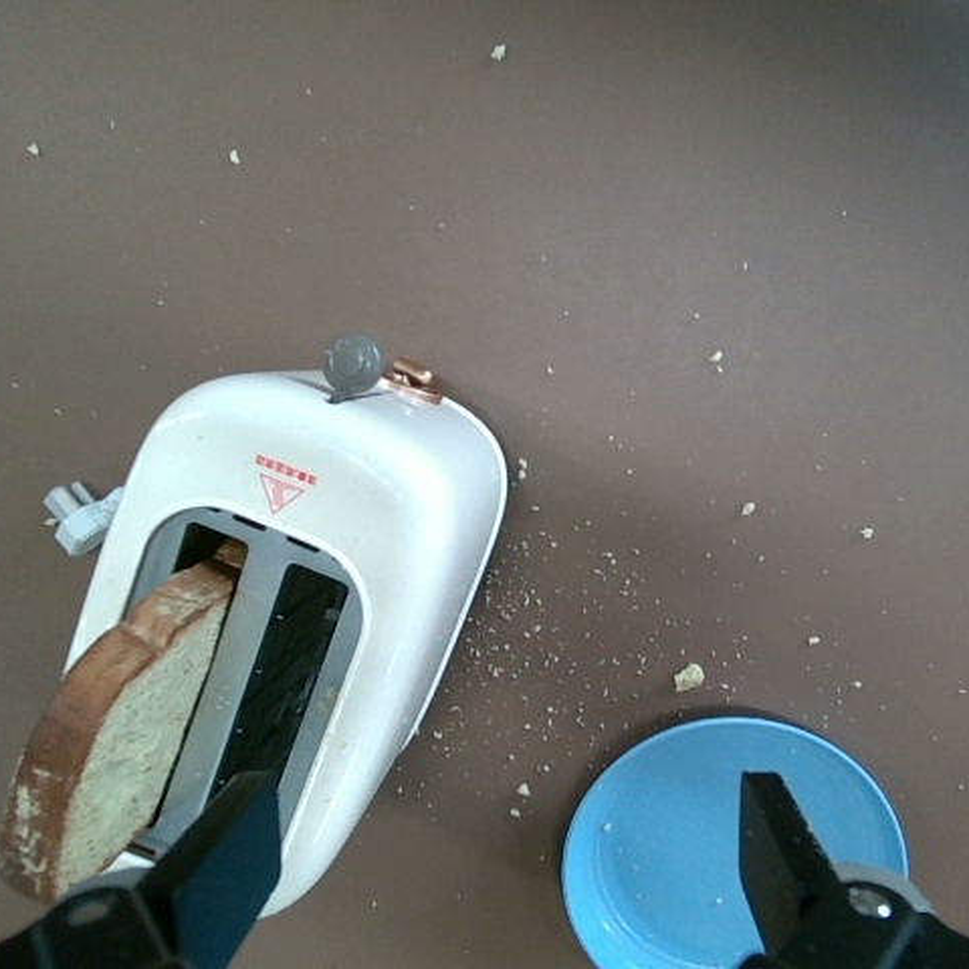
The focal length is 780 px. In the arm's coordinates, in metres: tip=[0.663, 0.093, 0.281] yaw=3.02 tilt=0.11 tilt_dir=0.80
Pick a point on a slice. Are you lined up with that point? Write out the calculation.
Slice: pixel (103, 747)
Going straight down, the gripper lands at: (576, 515)
Gap right in the image ≈ -0.140 m
Gap up in the image ≈ -0.028 m
Image right, in the arm's axes = (cos(yaw), sin(yaw)) = (cos(3.02), sin(3.02)) = (-0.993, 0.121)
Image up, in the arm's axes = (-sin(yaw), cos(yaw)) = (-0.121, -0.993)
Move = gap right × image right + gap up × image up = -0.140 × (-0.993, 0.121) + (-0.028) × (-0.121, -0.993) = (0.142, 0.011) m
Target = tip + move = (0.663, 0.093) + (0.142, 0.011) = (0.805, 0.104) m
Length of the move = √(0.142² + 0.011²) = 0.142 m
Lined up (within 0.02 m)? 0.142 ≥ 0.02, so no
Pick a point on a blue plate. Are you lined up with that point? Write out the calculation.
Blue plate: pixel (651, 848)
Going straight down, the gripper lands at: (576, 515)
Gap right in the image ≈ 0.041 m
Gap up in the image ≈ -0.205 m
Image right, in the arm's axes = (cos(yaw), sin(yaw)) = (cos(3.02), sin(3.02)) = (-0.993, 0.121)
Image up, in the arm's axes = (-sin(yaw), cos(yaw)) = (-0.121, -0.993)
Move = gap right × image right + gap up × image up = 0.041 × (-0.993, 0.121) + (-0.205) × (-0.121, -0.993) = (-0.016, 0.209) m
Target = tip + move = (0.663, 0.093) + (-0.016, 0.209) = (0.647, 0.302) m
Length of the move = √((-0.016)² + 0.209²) = 0.210 m
Lined up (within 0.02 m)? 0.210 ≥ 0.02, so no
